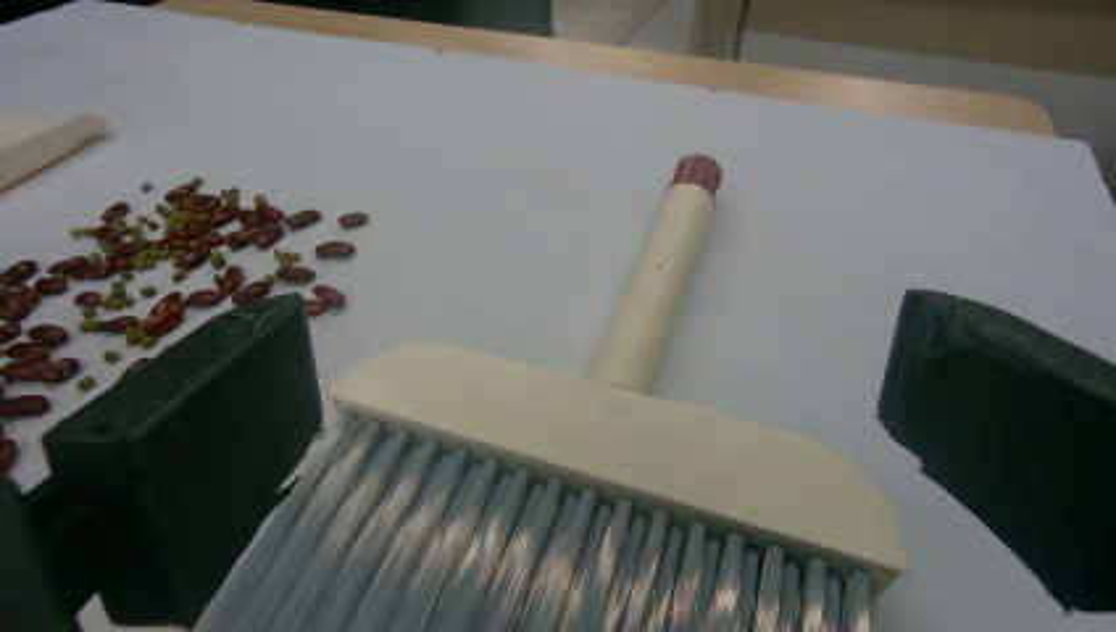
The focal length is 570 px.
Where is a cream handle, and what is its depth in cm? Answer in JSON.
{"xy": [630, 354], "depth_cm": 18.7}
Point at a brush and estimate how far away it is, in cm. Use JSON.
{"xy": [522, 496], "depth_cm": 15.8}
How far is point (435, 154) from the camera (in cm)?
31.4
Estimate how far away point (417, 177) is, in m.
0.297
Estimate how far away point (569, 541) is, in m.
0.149
